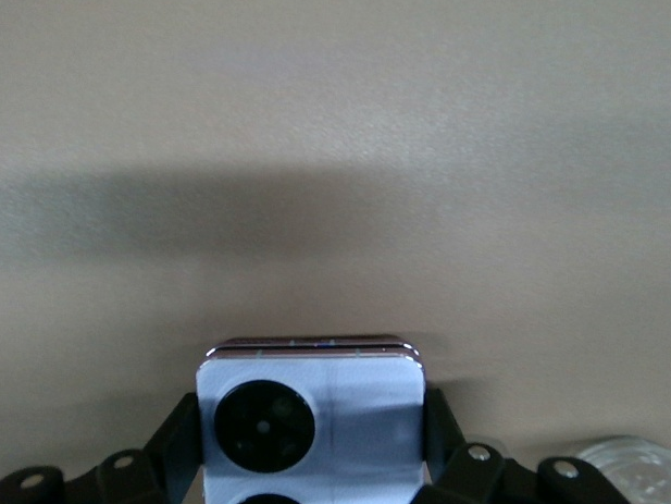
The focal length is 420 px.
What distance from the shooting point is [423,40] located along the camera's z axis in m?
0.137

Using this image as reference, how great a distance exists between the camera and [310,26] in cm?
13.5

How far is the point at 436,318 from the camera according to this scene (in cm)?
15.1

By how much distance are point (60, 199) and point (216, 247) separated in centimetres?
5.4

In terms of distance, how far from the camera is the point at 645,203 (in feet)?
0.483

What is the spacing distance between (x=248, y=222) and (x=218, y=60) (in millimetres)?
53

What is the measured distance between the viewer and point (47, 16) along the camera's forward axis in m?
0.132

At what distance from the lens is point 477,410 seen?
15.7 centimetres

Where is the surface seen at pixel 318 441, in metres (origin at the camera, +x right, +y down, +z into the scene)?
(-0.006, 0.060, 0.134)

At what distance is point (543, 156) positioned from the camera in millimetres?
144

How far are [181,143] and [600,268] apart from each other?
154 millimetres

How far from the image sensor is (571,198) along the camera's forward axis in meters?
0.146

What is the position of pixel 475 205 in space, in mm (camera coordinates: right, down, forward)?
(49, -16, 145)

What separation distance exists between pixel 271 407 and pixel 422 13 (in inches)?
5.31
